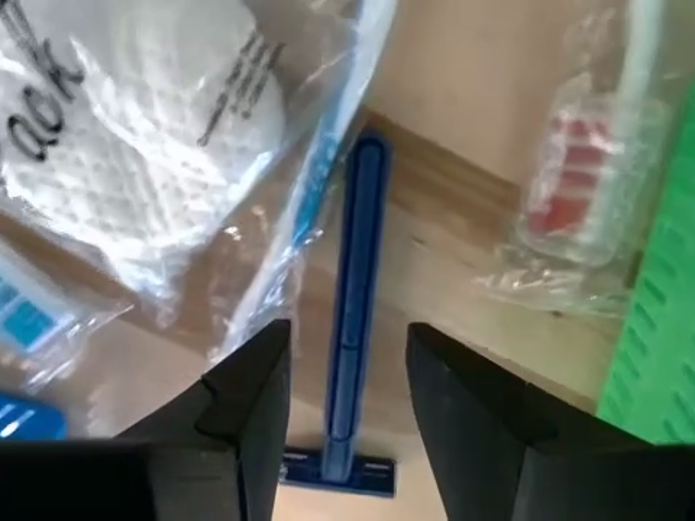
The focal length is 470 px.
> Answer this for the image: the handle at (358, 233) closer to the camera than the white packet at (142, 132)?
no
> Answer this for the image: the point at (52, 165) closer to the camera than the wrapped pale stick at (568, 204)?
yes
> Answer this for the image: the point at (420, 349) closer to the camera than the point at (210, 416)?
no
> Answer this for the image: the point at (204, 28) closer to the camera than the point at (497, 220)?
yes
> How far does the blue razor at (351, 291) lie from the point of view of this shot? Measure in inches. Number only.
5.0
